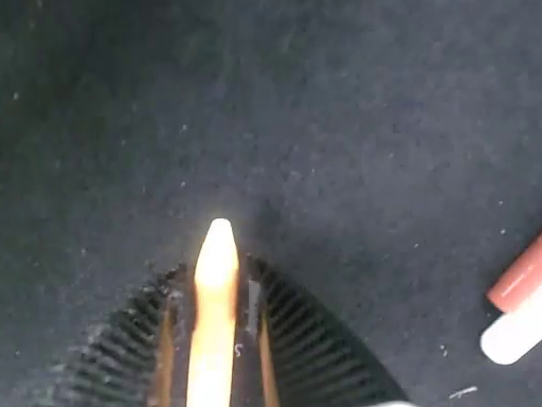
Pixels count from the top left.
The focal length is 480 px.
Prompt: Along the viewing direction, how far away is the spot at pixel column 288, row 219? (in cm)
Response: 13.3 cm.

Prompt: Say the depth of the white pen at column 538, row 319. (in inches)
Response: 5.5 in.

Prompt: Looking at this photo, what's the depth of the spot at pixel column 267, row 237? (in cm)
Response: 13.5 cm.

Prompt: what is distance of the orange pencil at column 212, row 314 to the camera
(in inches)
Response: 4.9 in.

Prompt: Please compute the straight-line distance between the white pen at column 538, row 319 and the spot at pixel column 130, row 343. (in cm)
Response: 11.4 cm.

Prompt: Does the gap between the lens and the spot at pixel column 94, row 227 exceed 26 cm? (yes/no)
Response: No.

